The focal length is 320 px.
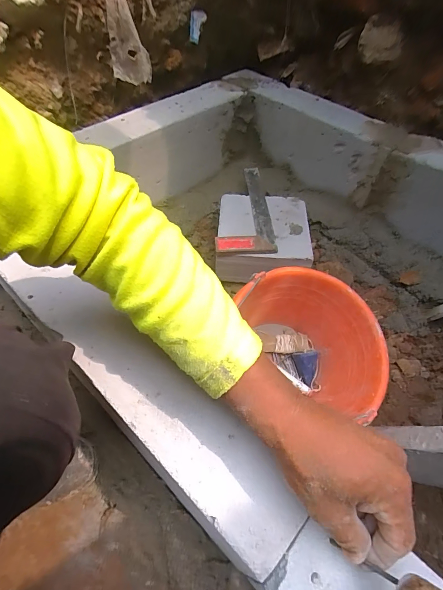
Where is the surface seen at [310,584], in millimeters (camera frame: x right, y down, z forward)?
(66, 215, 239)

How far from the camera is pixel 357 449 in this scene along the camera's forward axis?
217mm

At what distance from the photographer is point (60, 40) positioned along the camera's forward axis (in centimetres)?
59.1

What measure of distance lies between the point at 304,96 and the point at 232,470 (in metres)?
0.844

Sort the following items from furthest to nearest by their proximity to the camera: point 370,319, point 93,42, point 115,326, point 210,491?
point 93,42 > point 370,319 > point 115,326 > point 210,491

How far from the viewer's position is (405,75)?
2.395 feet

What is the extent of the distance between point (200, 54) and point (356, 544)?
2.937 feet

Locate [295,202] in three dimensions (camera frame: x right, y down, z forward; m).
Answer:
(0.177, -0.219, 0.765)

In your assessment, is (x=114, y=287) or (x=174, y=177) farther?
(x=174, y=177)

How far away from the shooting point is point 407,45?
678 mm

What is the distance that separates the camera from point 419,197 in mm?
693

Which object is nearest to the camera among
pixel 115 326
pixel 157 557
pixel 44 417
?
pixel 44 417

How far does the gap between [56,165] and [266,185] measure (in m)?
0.750

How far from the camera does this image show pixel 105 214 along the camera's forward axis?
0.224m

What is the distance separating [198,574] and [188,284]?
0.374m

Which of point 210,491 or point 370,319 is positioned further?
point 370,319

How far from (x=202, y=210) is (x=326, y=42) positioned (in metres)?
0.471

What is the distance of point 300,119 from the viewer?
759 mm

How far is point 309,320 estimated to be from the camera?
0.595 metres

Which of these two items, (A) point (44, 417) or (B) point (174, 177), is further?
(B) point (174, 177)

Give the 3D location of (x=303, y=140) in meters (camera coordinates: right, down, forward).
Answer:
(0.199, -0.376, 0.783)

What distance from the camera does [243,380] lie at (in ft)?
0.767

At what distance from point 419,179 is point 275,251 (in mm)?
342
